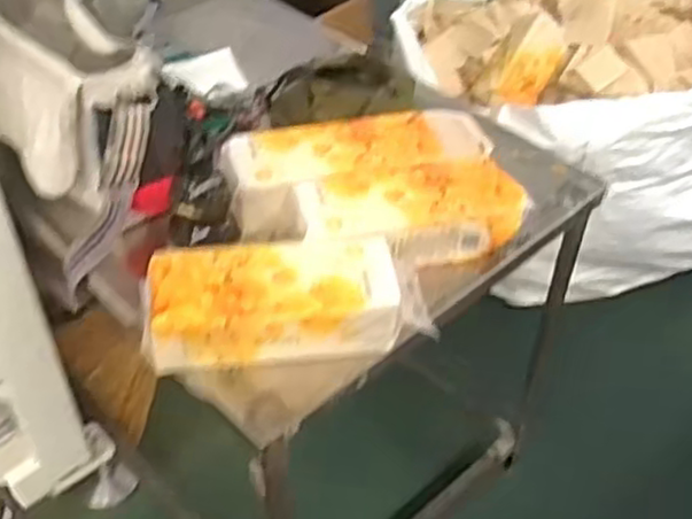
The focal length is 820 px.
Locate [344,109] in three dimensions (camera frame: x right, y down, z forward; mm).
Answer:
(-2, -246, 1343)

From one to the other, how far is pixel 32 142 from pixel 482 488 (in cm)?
114.8

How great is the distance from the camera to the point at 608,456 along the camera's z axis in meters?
1.716

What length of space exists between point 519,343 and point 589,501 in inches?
23.05

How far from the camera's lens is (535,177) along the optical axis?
4.495 ft

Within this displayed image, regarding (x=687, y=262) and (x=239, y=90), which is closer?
(x=239, y=90)

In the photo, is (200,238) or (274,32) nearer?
(200,238)

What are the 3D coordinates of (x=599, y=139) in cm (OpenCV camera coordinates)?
(60.0, -28.4, 193.8)

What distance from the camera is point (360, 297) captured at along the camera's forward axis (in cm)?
101.7

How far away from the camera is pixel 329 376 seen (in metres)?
1.043

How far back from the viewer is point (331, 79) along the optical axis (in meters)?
1.431

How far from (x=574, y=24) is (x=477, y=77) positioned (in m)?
0.477

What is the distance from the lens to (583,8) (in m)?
2.538

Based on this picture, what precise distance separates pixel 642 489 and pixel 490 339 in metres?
0.676

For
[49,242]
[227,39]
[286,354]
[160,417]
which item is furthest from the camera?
[160,417]

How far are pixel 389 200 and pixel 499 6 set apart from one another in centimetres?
140.6

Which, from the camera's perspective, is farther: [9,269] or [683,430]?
[683,430]

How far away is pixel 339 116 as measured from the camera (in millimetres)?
1333

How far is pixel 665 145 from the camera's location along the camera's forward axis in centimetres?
200.5

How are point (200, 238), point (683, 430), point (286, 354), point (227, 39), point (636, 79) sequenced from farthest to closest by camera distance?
point (636, 79)
point (227, 39)
point (683, 430)
point (200, 238)
point (286, 354)

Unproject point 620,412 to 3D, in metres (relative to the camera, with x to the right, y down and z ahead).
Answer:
(0.578, 0.323, 1.725)

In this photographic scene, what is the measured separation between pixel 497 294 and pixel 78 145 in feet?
4.678

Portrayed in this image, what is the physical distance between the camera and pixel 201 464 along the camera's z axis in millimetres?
2097
